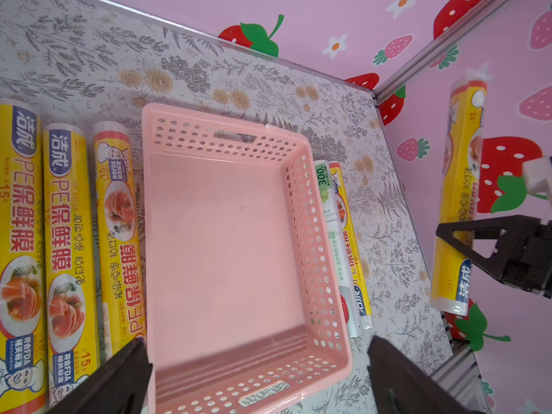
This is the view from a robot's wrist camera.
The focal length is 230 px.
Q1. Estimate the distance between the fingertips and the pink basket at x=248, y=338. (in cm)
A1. 26.4 cm

